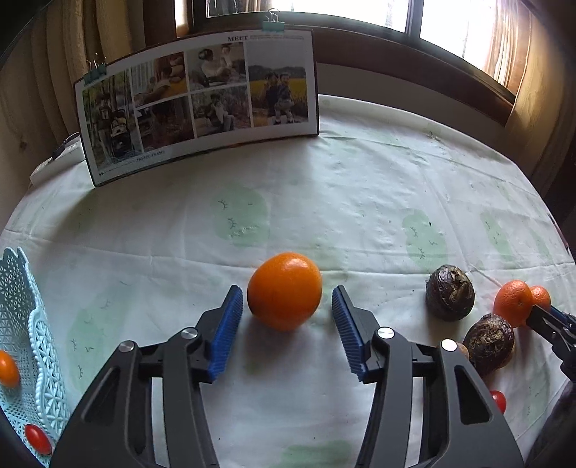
Is the round smooth orange fruit more than 20 millimetres wide, edge to edge?
Answer:
yes
What depth would a depth sensor at the camera report for the round smooth orange fruit? A rough figure will do.
Answer:
Close to 99 millimetres.
How far does the photo collage board lie from the point of view of this shot? A rough figure will do.
Answer:
I'd say 196 millimetres.
